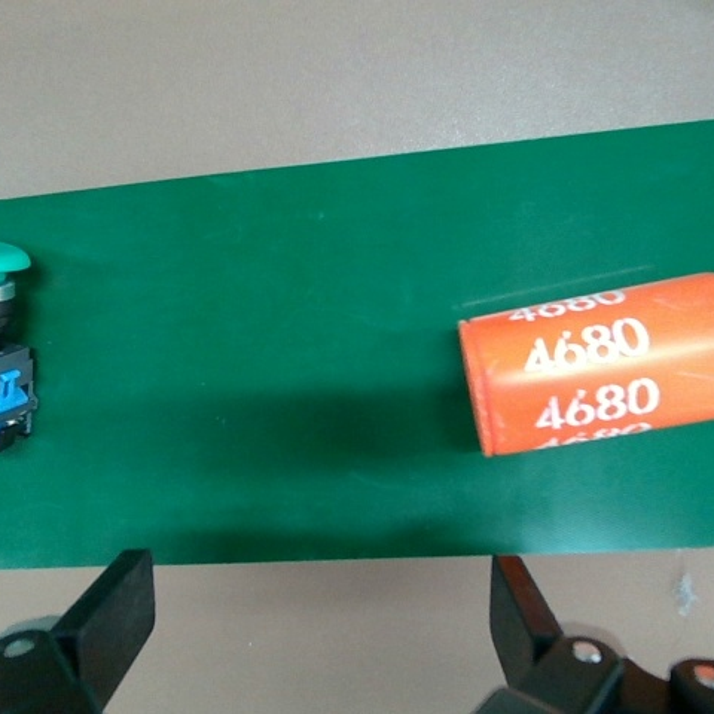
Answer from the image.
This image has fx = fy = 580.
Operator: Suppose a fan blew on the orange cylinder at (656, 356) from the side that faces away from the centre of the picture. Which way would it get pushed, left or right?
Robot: Left
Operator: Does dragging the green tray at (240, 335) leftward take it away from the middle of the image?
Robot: Yes
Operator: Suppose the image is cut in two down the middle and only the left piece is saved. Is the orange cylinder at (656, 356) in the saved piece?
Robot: No
